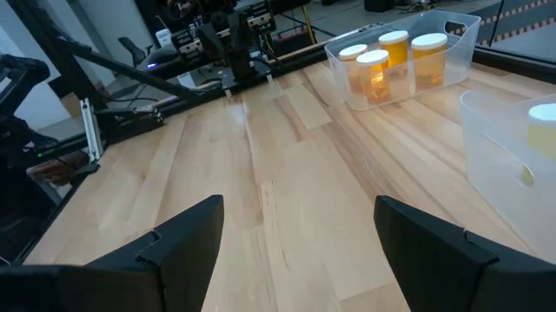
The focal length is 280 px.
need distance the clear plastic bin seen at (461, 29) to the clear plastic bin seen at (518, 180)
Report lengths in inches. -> 12.7 inches
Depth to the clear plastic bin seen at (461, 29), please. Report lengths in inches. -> 16.4 inches
